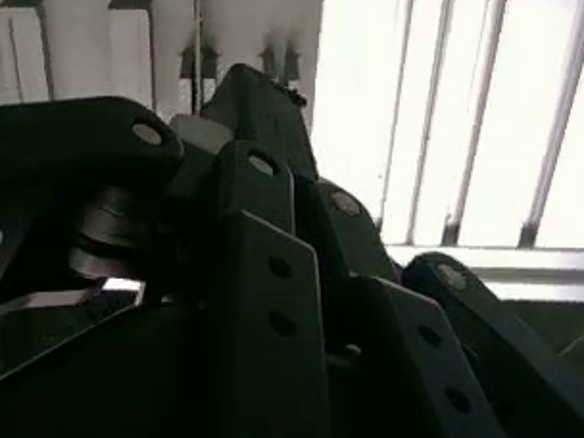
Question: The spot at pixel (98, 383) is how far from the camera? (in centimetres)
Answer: I'd say 7.6 centimetres.

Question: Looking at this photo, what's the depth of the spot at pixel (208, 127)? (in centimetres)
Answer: About 13.8 centimetres.

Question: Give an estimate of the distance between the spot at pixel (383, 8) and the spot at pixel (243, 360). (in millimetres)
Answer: Somewhere around 278 millimetres.

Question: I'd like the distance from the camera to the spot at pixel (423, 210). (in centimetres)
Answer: About 39.8 centimetres from the camera.

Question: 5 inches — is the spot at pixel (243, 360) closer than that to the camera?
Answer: Yep

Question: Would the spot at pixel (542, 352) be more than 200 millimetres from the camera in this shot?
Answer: Nope

